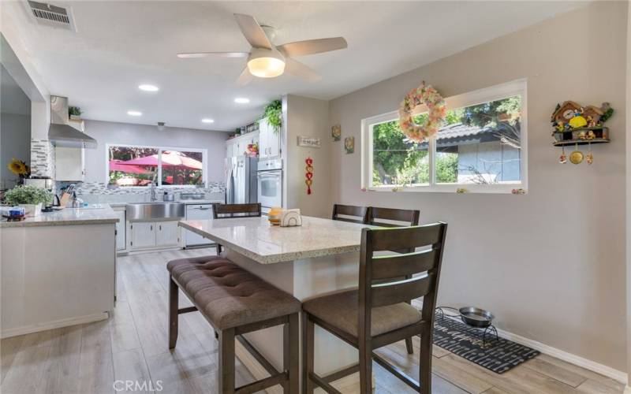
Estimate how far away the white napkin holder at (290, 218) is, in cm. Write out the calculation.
Edges: (280, 219), (301, 219)
Actual span: about 14.0 cm
Span in pixels = 301 - 280 = 21 px
Focal length: about 320 px
Distance from the camera = focal length * actual span / span in pixels = 320 * 14.0 / 21 = 213.3 cm
